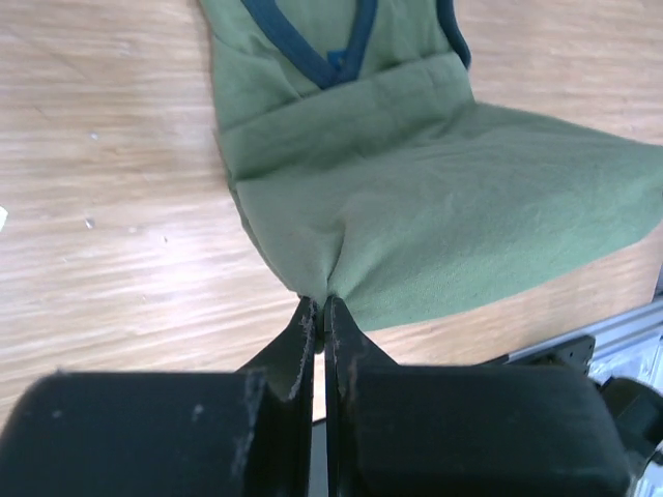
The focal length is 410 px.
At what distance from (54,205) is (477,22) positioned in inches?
13.53

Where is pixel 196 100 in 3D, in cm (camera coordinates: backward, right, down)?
(-26.1, -8.8, -9.7)

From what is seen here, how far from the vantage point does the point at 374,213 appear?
0.167 meters

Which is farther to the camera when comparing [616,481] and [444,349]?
[444,349]

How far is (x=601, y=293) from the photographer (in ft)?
1.783

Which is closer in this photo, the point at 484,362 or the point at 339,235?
the point at 339,235

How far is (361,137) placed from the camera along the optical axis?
0.945 feet

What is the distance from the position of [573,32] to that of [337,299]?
1.339 ft

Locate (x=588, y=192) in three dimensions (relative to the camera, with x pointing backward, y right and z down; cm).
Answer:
(-17.4, 11.1, -2.5)

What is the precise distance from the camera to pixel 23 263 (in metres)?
0.245

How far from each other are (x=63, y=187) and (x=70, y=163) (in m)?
0.016

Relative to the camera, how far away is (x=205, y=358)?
317 millimetres

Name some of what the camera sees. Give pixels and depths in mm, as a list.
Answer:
- raised cloth (466,207): 169 mm

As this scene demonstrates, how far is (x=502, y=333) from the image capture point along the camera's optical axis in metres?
0.474

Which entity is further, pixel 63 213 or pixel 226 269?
pixel 226 269

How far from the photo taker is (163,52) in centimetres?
24.5

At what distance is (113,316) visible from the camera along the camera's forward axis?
278 mm

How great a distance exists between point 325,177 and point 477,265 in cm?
12.1
